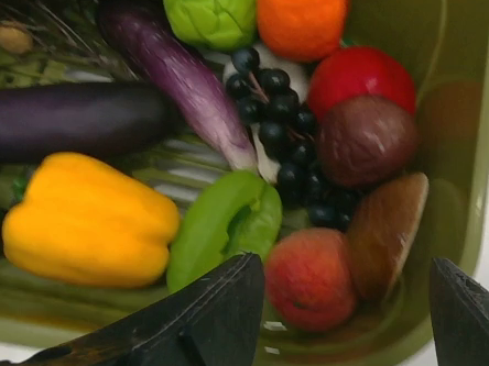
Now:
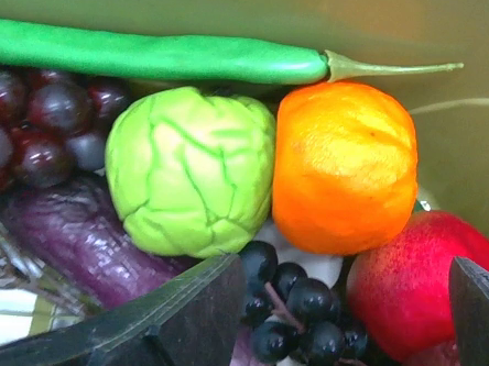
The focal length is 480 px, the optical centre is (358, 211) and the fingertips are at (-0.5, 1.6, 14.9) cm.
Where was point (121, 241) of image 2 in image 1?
[165, 35]
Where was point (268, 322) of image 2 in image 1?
[248, 97]
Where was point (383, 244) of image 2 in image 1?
[325, 47]
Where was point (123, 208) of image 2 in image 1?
[169, 0]
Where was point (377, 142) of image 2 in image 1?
out of view
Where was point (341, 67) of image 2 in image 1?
out of view
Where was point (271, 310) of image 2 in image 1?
[251, 89]
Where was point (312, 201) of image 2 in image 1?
[279, 2]
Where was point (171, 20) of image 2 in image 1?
out of view
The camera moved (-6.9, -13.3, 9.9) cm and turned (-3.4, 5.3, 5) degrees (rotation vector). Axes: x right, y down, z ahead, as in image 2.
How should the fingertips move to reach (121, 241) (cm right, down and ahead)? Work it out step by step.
Same point in image 1: (165, 35)
Lens distortion: small
Corrected for the turn = (165, 35) rotated by (3.4, -5.3, -5) degrees = (89, 14)
Disparity in y = 14 - 241 = -227 px
Pixels from centre = 14 - 211 = -197 px
Depth = (focal length × move down - pixels from centre × move ahead) / disparity = (480 × (-13.3) - (-197) × 9.9) / (-227) = (-6384 - (-1950.3)) / (-227) = -4433.7 / (-227) = 19.5 cm
Right of the camera = (x - centre x) × depth / focal length = (121 - 358) × 19.5 / 480 = -9.6 cm
Down from the camera = (y - centre y) × depth / focal length = (241 - 211) × 19.5 / 480 = 1.2 cm
Offset = (right, down, depth) - fingertips = (-9.6, 1.2, 19.5) - (-0.5, 1.6, 14.9) = (-9.1, -0.4, 4.6) cm
Would closing now pinch that exact spot? no
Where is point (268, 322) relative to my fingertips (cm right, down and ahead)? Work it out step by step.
Same point in image 1: (248, 97)
Lens distortion: small
Corrected for the turn = (248, 97) rotated by (3.4, -5.3, -5) degrees = (187, 75)
Disparity in y = 75 - 322 = -247 px
Pixels from centre = 75 - 211 = -136 px
Depth = (focal length × move down - pixels from centre × move ahead) / disparity = (480 × (-13.3) - (-136) × 9.9) / (-247) = (-6384 - (-1346.4)) / (-247) = -5037.6 / (-247) = 20.4 cm
Right of the camera = (x - centre x) × depth / focal length = (268 - 358) × 20.4 / 480 = -3.8 cm
Down from the camera = (y - centre y) × depth / focal length = (322 - 211) × 20.4 / 480 = 4.7 cm
Offset = (right, down, depth) - fingertips = (-3.8, 4.7, 20.4) - (-0.5, 1.6, 14.9) = (-3.3, 3.1, 5.5) cm
Would closing now pinch that exact spot? no
